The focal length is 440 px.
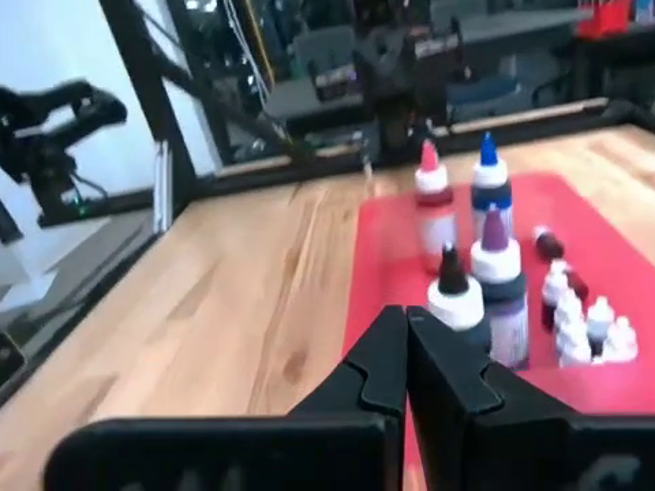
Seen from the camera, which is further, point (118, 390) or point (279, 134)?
point (279, 134)

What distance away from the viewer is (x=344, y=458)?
1.41 inches

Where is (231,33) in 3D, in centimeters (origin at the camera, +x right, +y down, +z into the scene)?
(-67.1, -149.9, 319.3)

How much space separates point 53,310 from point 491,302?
0.498 m

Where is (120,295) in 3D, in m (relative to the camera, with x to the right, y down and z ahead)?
(-0.237, 0.058, 0.533)

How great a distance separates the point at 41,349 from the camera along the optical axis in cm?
45.4

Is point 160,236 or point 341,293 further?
point 160,236

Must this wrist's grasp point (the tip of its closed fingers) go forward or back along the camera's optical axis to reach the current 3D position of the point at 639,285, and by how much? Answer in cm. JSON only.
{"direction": "forward", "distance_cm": 15.5}

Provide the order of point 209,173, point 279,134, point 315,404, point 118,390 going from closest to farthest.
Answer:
point 315,404 < point 118,390 < point 279,134 < point 209,173

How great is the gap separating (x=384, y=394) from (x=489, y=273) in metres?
0.194

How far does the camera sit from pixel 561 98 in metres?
2.722

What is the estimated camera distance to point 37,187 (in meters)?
0.782

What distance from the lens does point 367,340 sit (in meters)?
0.084

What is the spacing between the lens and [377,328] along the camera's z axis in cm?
8.9

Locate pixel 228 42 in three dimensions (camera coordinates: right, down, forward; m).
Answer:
(-0.696, -1.443, 3.220)

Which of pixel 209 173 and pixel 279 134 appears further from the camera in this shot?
pixel 209 173

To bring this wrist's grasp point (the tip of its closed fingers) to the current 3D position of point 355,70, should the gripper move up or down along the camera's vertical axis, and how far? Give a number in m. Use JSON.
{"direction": "up", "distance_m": 0.223}

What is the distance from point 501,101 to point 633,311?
9.161ft

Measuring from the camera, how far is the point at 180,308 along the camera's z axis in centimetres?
47.2

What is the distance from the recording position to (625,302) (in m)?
0.282

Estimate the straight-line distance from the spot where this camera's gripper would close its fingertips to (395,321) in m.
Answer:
0.015

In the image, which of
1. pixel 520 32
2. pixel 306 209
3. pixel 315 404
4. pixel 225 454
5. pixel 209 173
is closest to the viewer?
pixel 225 454

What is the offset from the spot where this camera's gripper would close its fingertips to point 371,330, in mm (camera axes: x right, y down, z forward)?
(-11, -2, -19)

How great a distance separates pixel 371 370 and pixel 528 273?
349 millimetres

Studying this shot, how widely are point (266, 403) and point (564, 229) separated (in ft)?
0.953

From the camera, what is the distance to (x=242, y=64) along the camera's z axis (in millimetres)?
3282

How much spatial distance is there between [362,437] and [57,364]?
0.485 metres
